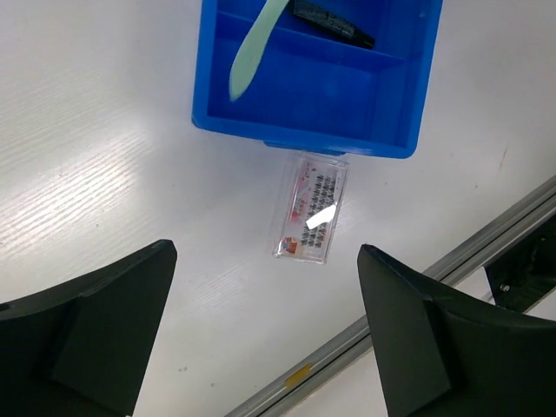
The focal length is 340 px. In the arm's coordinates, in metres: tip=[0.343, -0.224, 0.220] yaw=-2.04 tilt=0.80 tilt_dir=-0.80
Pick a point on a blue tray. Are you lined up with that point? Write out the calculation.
Blue tray: at (323, 95)
Where the gripper would land if it went straight down: (208, 200)
Error right in the picture: about 0.120 m
Error up in the picture: about 0.109 m
Picture right, in the arm's axes = (cos(yaw), sin(yaw)) = (cos(-2.04), sin(-2.04)) = (-0.452, -0.892)
Picture up, in the arm's axes = (-sin(yaw), cos(yaw)) = (0.892, -0.452)
Move = error right * picture right + error up * picture up = 0.120 * (-0.452, -0.892) + 0.109 * (0.892, -0.452) = (0.043, -0.156) m
New position = tip + move = (0.343, -0.224) + (0.043, -0.156) = (0.386, -0.380) m
Length of the move = sqrt(0.043^2 + (-0.156)^2) = 0.162 m
Lined up (within 0.02 m)? 0.162 >= 0.02, so no
